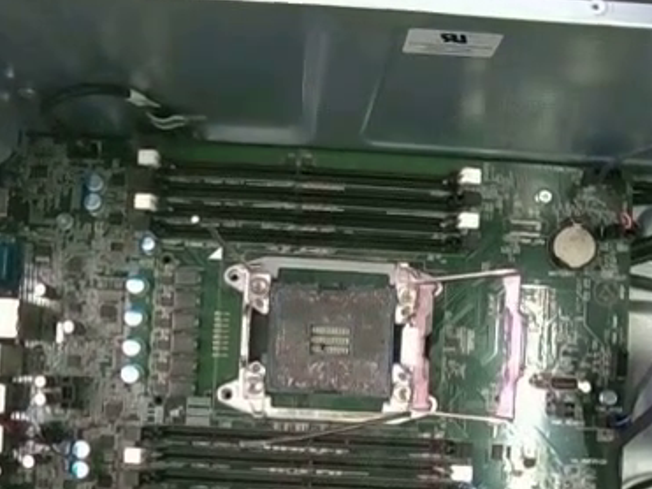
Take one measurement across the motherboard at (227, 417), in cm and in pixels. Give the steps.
Actual size ≈ 28.2 cm
Endpoints: (12, 411), (609, 429)
Size in pixels = √((609 − 12)² + (429 − 411)²) = 597 px
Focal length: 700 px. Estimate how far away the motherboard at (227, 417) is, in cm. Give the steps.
Depth = focal length × actual size / size in pixels = 700 × 28.2 / 597 = 33.1 cm
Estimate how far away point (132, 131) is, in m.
0.324
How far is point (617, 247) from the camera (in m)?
0.335
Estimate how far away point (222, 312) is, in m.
0.329
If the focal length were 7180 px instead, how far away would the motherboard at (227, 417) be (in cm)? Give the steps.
Depth = focal length × actual size / size in pixels = 7180 × 28.2 / 597 = 339.2 cm
